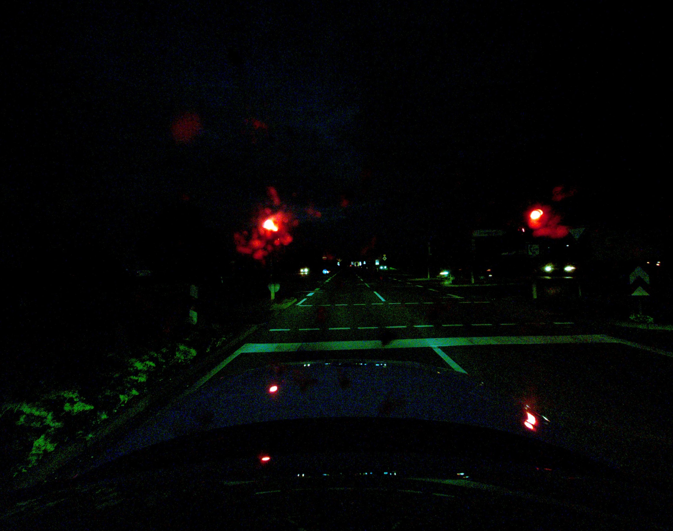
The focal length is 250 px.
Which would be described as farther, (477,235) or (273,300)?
(477,235)

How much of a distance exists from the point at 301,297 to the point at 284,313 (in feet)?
13.7

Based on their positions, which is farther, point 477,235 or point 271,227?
point 477,235

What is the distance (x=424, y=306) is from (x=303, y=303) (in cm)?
475

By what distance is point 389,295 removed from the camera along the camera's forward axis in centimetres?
1264

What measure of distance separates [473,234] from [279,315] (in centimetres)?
1527

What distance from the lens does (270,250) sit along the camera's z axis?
1080cm

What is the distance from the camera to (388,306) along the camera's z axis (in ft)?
30.1

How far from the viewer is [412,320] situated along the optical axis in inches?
272

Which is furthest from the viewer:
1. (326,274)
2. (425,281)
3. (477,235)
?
(326,274)

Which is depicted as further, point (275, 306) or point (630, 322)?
point (275, 306)

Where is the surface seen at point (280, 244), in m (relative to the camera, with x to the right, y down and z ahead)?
(-2.59, -0.81, 10.78)

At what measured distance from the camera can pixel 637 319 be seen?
5812 mm

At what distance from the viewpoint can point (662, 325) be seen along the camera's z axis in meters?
5.52

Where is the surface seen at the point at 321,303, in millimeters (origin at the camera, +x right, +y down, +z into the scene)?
(-808, 1606, 10333)

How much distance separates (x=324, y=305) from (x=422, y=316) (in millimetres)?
3918

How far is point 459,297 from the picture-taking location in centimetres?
1147

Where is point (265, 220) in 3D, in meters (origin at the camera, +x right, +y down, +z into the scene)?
(-3.18, -1.80, 10.61)

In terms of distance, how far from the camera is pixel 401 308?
864 centimetres

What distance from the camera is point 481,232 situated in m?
17.6

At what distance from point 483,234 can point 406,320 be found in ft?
45.7

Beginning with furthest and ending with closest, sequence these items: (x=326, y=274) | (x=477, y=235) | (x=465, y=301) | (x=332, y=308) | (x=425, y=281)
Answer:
(x=326, y=274) → (x=425, y=281) → (x=477, y=235) → (x=465, y=301) → (x=332, y=308)

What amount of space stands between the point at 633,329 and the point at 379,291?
31.6ft
